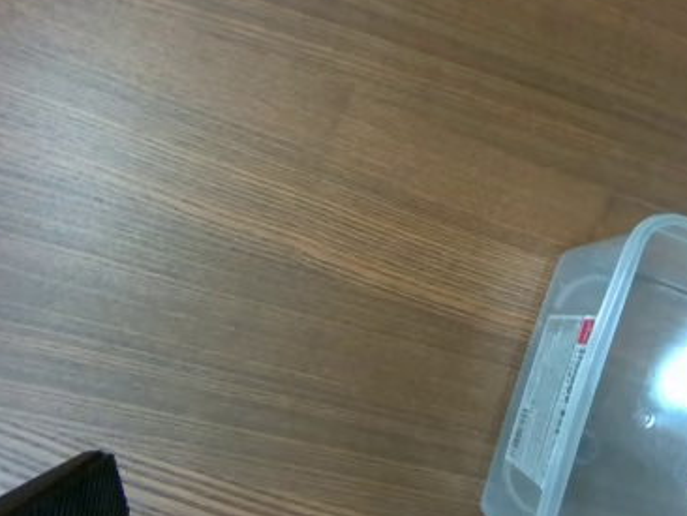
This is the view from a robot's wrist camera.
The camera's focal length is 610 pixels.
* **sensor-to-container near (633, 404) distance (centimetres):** 36.8
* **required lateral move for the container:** right
